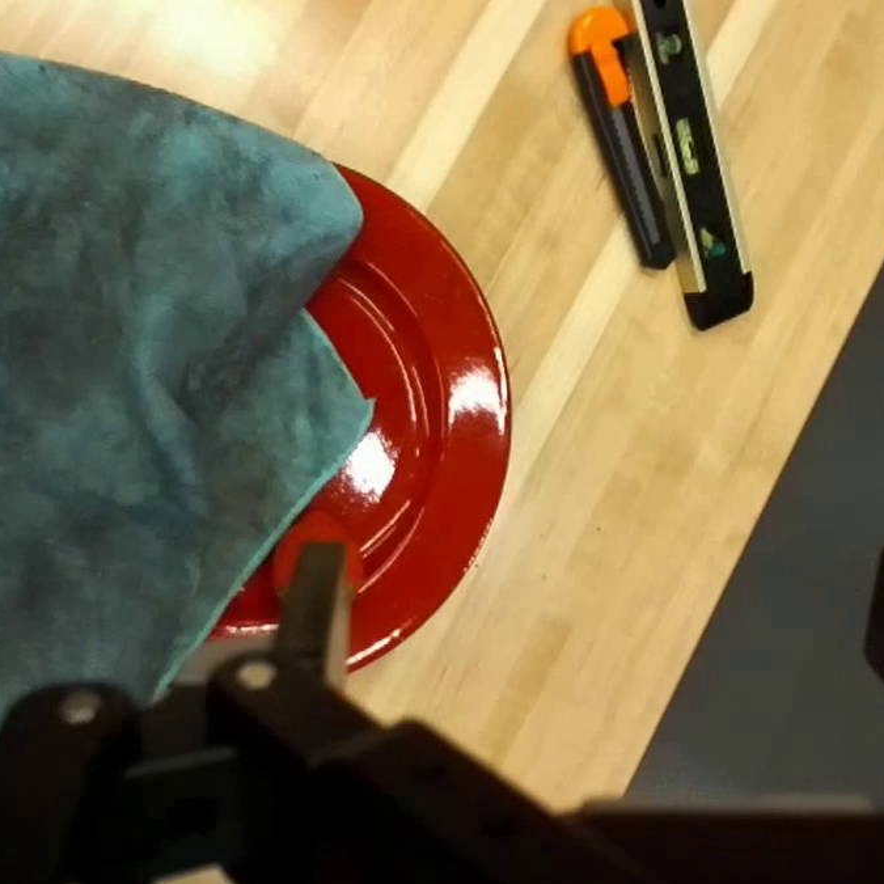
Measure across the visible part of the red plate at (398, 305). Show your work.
True size ≈ 21.8 cm
Edge pixels: (388, 650), (421, 215)
Size in the image = √((421 − 388)² + (650 − 215)²) = 436 px
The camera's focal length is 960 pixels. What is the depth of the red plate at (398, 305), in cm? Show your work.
Distance from the camera = focal length × true size ÷ size in the image = 960 × 21.8 ÷ 436 = 48.0 cm
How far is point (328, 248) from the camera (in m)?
0.445
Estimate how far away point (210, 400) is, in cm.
44.1
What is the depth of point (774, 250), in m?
0.610
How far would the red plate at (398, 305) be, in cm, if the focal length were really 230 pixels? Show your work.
Distance from the camera = focal length × true size ÷ size in the image = 230 × 21.8 ÷ 436 = 11.5 cm
